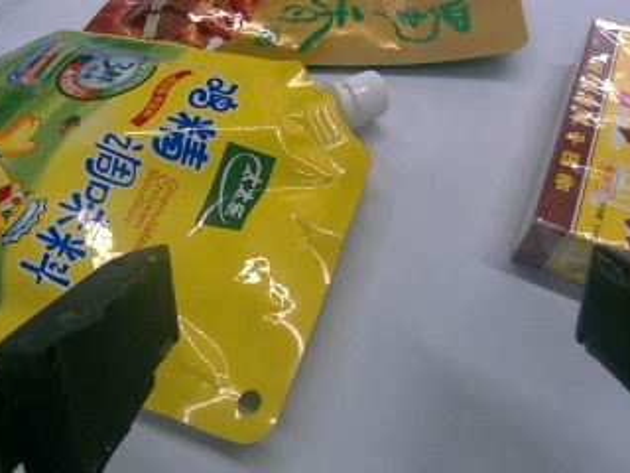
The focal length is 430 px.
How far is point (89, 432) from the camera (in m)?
0.063
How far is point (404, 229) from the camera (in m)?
0.164
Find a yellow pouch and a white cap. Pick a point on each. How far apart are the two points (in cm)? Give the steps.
Yellow pouch: at (115, 144), depth ≈ 16.0 cm
White cap: at (363, 97), depth ≈ 17.6 cm
Offset in the image plane ≈ 9.7 cm
Depth offset = 17.6 - 16.0 = 1.6 cm
Distance = √(offset in the image plane² + depth offset²) = √(9.7² + 1.6²) = 9.8 cm
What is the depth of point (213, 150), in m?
0.161
